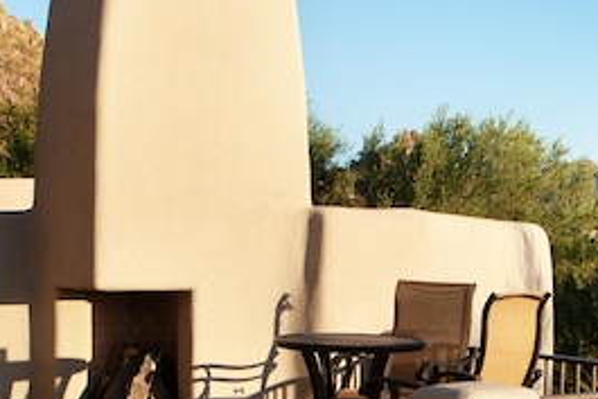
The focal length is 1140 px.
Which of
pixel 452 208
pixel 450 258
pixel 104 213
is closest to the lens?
pixel 104 213

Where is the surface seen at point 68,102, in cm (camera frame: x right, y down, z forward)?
(-165, -69, 831)

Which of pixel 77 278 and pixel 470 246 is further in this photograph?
pixel 470 246

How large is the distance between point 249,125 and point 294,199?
2.19ft

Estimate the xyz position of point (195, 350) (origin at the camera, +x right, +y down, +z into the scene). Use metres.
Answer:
(-0.74, 1.08, 8.08)

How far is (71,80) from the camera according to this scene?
27.3 feet

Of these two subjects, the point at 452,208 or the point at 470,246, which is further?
the point at 452,208

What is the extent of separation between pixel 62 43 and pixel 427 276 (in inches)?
134

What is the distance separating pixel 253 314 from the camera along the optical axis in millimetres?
8374

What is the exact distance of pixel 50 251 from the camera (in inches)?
327

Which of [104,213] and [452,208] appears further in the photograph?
[452,208]

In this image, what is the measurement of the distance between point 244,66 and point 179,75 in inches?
21.1

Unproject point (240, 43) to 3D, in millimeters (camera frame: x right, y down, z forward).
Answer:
(-428, -1141, 8473)

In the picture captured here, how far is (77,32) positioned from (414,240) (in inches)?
120

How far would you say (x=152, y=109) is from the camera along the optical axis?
8.08 metres

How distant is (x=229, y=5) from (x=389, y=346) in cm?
294

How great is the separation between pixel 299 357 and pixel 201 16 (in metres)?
2.64

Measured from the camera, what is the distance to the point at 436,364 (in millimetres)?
7330

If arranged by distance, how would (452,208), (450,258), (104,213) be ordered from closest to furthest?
(104,213) → (450,258) → (452,208)

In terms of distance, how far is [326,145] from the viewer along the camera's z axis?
992 inches

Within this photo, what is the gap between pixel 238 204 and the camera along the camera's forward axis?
835cm

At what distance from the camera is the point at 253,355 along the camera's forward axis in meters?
8.39

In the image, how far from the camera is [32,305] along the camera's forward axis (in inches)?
333
